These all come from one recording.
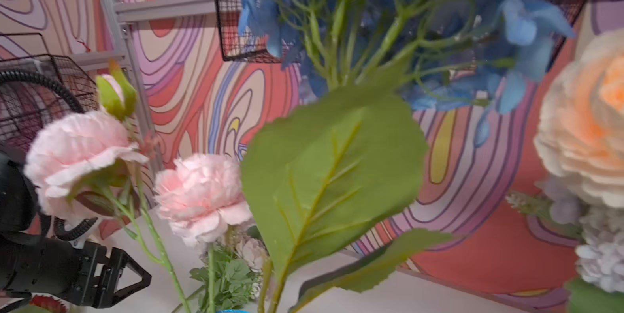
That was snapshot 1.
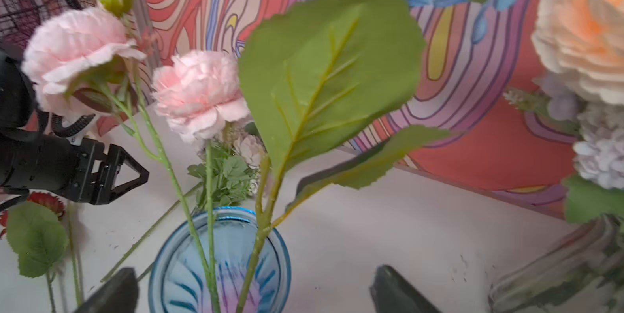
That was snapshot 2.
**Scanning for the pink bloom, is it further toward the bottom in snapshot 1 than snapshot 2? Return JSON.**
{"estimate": "yes"}

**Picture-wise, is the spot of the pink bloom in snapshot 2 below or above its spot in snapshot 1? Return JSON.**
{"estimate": "above"}

